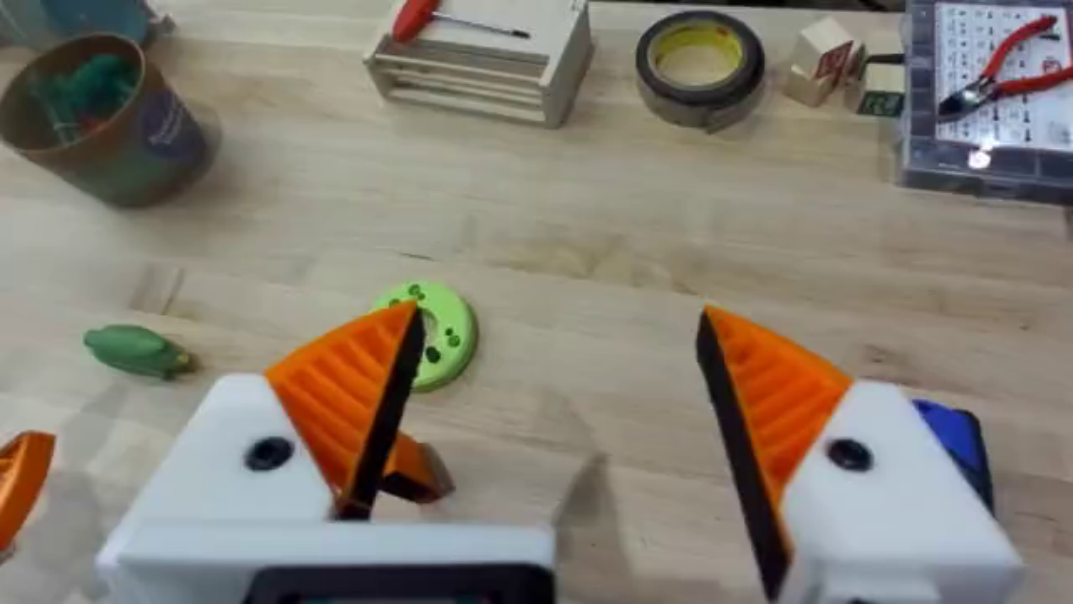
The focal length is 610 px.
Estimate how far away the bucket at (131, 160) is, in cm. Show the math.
Actual size ≈ 12.0 cm
Edge pixels: (49, 169), (164, 79)
Apparent size = √((164 - 49)² + (169 - 79)²) = 146 px
Distance = focal length · actual size / apparent size = 610 · 12.0 / 146 = 50.1 cm
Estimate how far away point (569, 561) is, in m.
0.402
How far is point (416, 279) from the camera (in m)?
0.511
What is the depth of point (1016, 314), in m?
0.429
